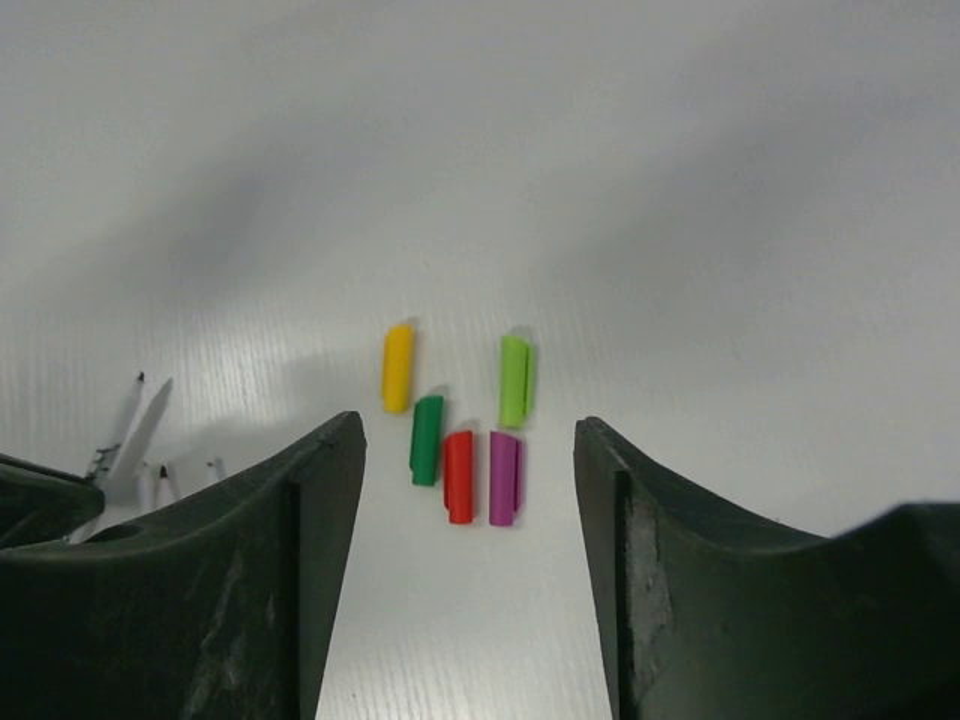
[request] Need to move the gripper toward the green cap at <428, 411> — which way sideways should it go?
[reply] left
[request] Looking at the picture, is the yellow cap at <398, 344> to the right or to the left of the fingertips?
[reply] left
[request] Would moving the gripper ahead by 50 mm leave its fingertips short of the yellow cap at <398, 344>? Answer yes or no.
[reply] yes
